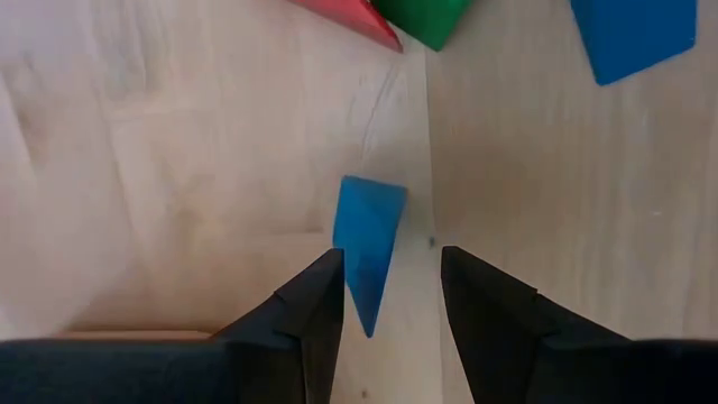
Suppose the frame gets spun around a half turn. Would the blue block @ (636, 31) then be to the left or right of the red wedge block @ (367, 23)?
Left
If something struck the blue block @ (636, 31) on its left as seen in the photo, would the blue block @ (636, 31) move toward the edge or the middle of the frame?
The edge
